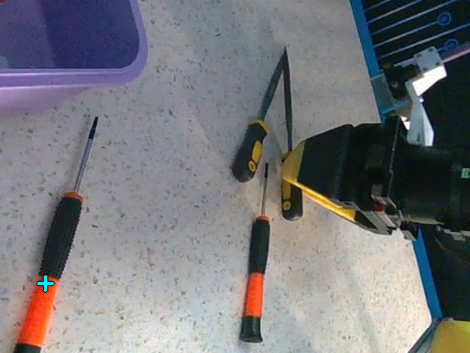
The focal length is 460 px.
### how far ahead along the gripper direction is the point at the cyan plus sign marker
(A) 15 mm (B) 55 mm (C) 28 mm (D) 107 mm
D

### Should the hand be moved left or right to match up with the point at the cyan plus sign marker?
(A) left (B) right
A

